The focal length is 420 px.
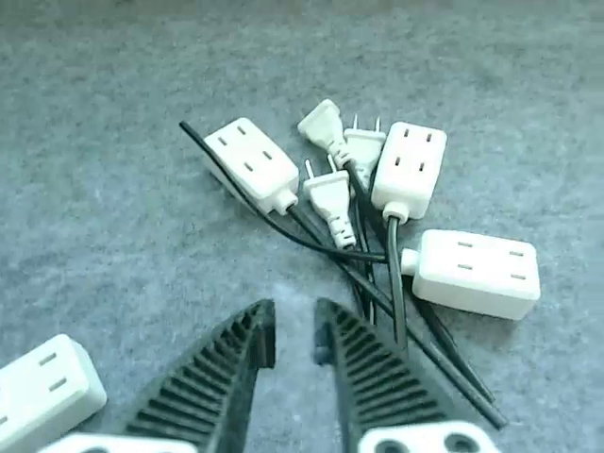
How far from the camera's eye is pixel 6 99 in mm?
275

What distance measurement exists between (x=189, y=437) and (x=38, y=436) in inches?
5.19

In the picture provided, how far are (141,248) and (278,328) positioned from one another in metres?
0.084

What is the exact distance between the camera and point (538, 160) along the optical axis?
24.3 centimetres

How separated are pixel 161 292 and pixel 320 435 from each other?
98 mm

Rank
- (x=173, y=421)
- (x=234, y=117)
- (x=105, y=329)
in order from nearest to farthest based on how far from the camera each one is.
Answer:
(x=173, y=421) < (x=105, y=329) < (x=234, y=117)

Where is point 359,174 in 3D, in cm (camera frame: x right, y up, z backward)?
(2.5, 2.9, -23.2)

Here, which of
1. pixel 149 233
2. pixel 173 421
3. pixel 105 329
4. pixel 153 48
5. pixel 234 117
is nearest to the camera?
pixel 173 421

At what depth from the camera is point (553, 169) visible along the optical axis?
0.786 feet

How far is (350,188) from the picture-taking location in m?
0.228

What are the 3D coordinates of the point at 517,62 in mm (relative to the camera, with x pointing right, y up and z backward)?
(136, 109, -284)

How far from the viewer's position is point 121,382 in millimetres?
185

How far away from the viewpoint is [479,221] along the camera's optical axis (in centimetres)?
22.3

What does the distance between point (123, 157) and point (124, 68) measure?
0.255 ft

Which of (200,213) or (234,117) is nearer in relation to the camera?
(200,213)

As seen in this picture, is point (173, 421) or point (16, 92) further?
point (16, 92)

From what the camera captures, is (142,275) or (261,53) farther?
(261,53)

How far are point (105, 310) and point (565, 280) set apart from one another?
0.723 ft

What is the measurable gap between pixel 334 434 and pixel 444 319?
7.1cm

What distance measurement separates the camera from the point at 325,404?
7.04 inches

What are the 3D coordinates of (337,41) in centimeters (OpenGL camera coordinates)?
(1.7, 12.9, -29.7)

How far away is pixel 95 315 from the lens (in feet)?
0.658

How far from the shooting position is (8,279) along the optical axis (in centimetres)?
21.0
